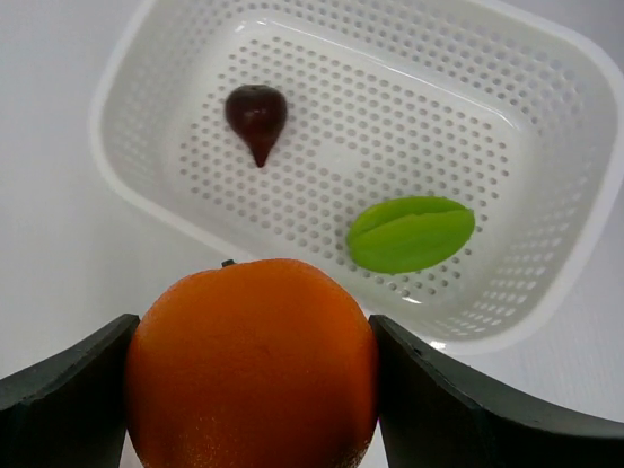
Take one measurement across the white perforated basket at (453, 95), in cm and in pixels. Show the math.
Actual size ≈ 35.7 cm
Edge pixels: (129, 27), (600, 231)
Size in pixels = √((600 − 129)² + (231 − 27)²) = 513 px
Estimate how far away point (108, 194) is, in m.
0.409
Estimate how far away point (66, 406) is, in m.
0.086
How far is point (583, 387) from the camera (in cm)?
34.2
